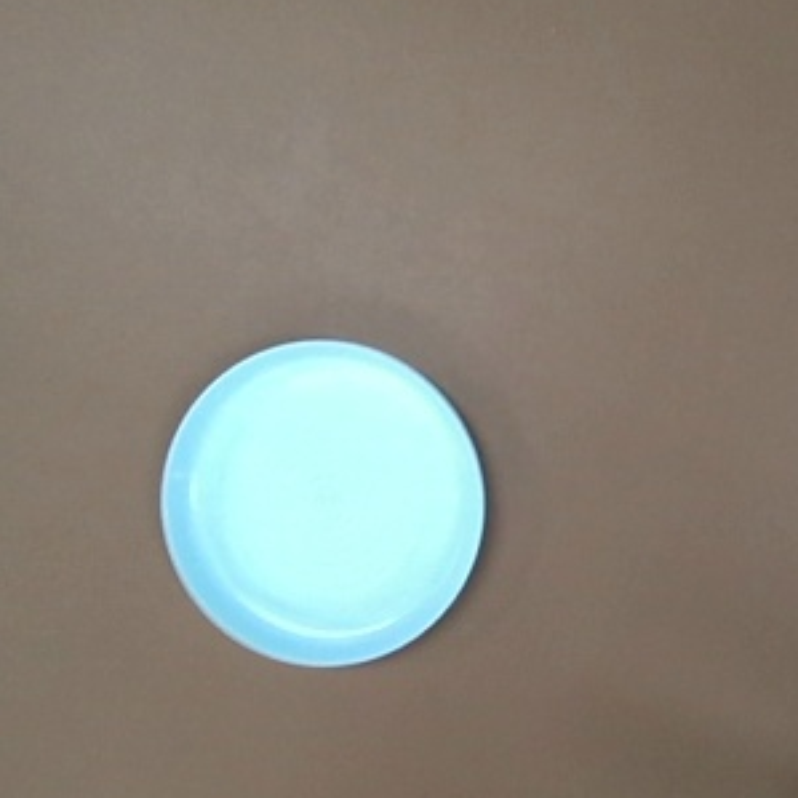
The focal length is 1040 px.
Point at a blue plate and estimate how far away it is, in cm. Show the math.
Location: (324, 505)
Edges: (161, 503), (487, 503)
Span in the image = 487 - 161 = 326 px
True span: about 18.8 cm
Depth = focal length * true span / span in the image = 1040 * 18.8 / 326 = 60.0 cm
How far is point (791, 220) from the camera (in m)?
0.576
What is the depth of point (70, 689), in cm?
62.3
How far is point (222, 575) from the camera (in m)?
0.606
